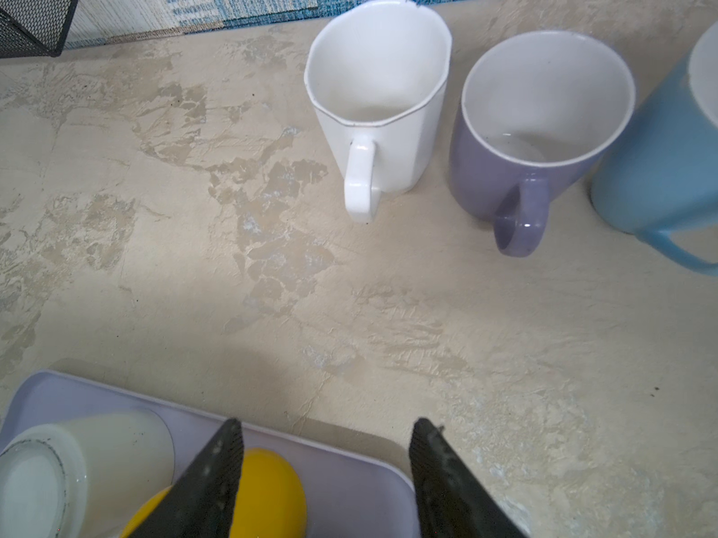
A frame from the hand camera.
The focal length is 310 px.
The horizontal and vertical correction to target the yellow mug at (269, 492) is 3.4 centimeters to the left and 11.2 centimeters down.
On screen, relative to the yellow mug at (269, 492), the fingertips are higher.
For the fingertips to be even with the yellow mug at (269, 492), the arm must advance 4.8 centimeters.
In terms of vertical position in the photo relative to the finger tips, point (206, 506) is further down.
